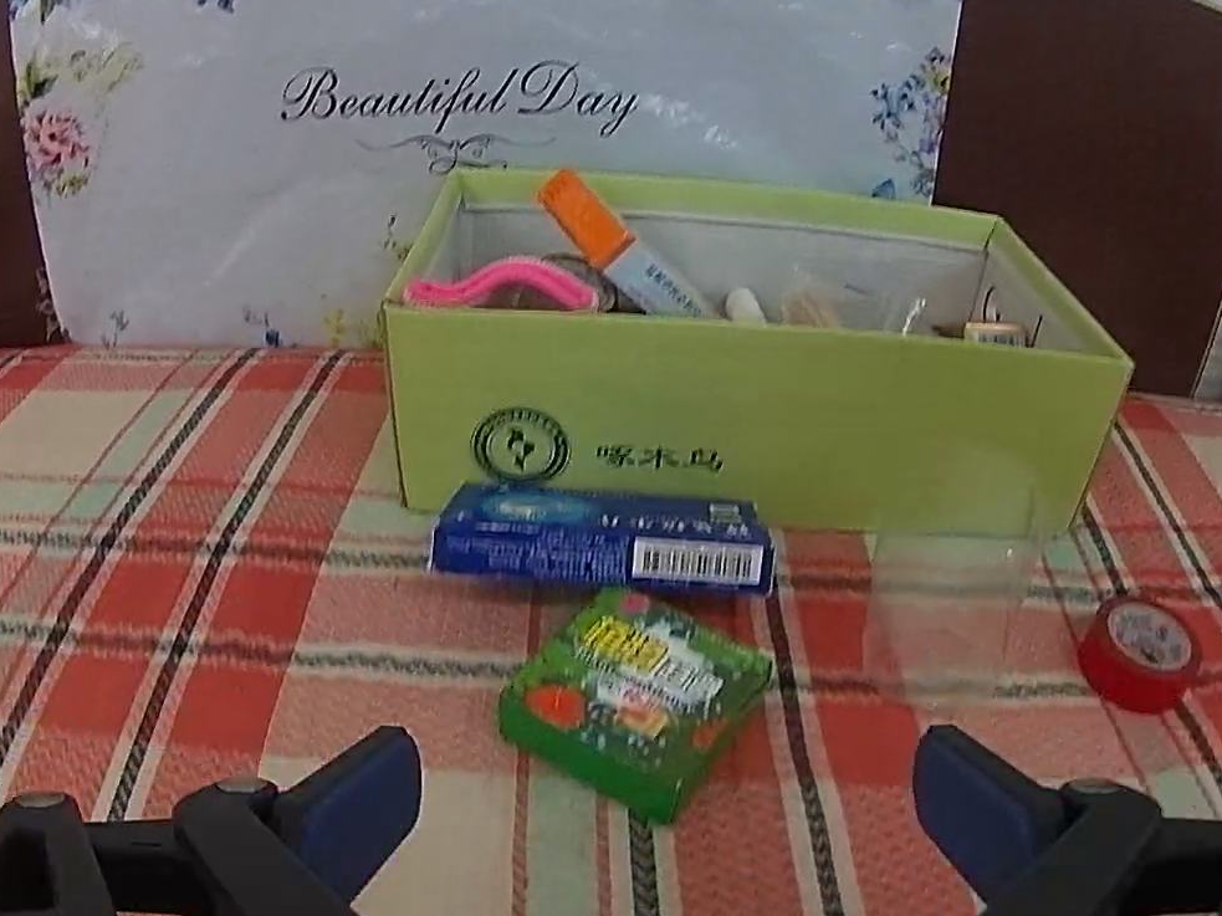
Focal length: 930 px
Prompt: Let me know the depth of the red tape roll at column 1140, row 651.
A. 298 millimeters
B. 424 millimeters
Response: A.

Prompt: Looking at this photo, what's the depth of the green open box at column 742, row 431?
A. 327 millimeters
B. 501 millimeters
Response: A.

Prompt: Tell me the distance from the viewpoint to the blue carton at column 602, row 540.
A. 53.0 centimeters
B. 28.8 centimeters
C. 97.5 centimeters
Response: B.

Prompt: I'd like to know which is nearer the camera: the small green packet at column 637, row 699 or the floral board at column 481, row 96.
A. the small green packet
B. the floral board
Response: A.

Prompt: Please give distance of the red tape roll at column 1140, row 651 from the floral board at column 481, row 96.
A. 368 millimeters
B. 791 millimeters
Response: A.

